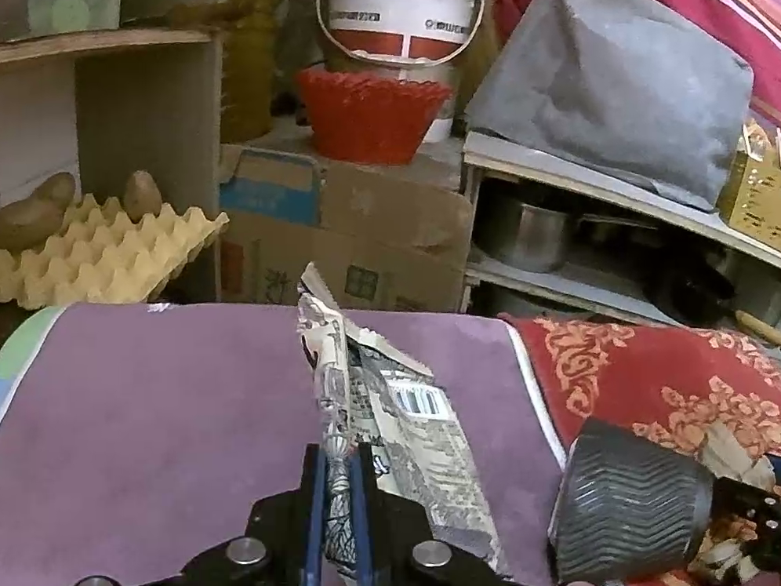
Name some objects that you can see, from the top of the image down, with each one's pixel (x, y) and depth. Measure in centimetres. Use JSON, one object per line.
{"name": "red plastic basket", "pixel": [359, 117], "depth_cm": 62.5}
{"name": "potato", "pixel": [59, 189], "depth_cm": 58.5}
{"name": "potato", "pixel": [142, 198], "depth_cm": 60.5}
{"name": "metal cooking pot", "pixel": [520, 233], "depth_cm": 78.4}
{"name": "cardboard box", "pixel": [381, 238], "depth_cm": 63.2}

